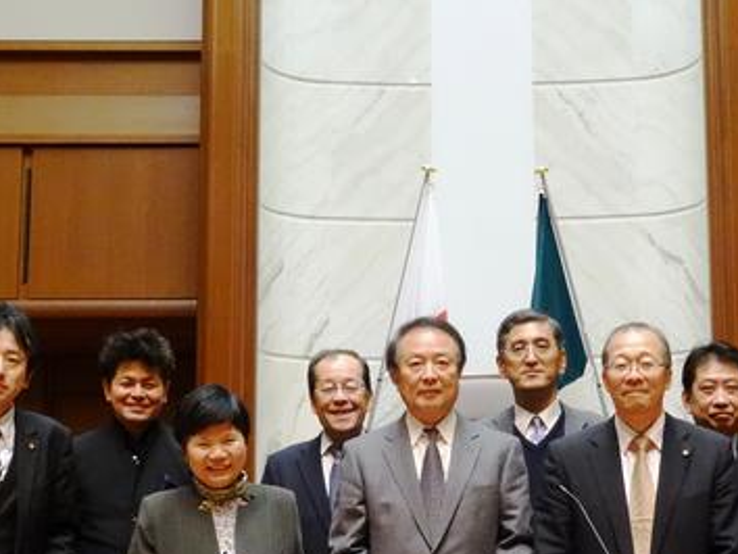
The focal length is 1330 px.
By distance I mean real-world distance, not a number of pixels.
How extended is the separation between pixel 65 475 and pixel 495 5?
2940 millimetres

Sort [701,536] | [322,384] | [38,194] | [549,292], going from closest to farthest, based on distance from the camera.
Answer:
[701,536] → [322,384] → [549,292] → [38,194]

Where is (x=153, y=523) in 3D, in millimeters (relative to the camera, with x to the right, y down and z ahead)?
(-416, 479, 2598)

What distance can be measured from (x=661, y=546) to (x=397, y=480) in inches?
21.4

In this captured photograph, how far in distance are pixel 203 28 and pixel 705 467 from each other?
10.3ft

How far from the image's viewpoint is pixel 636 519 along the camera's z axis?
103 inches

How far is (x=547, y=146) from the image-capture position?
16.7 ft

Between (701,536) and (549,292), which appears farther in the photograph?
(549,292)

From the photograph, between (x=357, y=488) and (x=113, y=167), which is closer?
(x=357, y=488)

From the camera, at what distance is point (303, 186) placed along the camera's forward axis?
5.12 meters

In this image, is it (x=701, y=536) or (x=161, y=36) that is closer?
(x=701, y=536)

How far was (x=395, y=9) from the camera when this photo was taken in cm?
524

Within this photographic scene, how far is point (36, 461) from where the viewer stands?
9.37 feet

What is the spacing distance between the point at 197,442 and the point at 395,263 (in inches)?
97.7

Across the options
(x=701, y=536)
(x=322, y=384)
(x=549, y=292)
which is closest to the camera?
(x=701, y=536)

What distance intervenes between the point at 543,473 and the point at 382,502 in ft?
1.20

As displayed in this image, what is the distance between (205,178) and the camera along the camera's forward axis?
4.97 metres

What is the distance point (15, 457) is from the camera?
2846 millimetres

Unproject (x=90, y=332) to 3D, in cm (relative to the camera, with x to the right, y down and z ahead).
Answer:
(-108, 22, 532)

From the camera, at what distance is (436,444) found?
2707 millimetres

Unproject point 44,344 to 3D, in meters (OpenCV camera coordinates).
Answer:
(-1.29, 0.28, 5.45)

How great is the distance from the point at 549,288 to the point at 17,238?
2.12 m

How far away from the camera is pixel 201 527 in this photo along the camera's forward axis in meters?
2.59
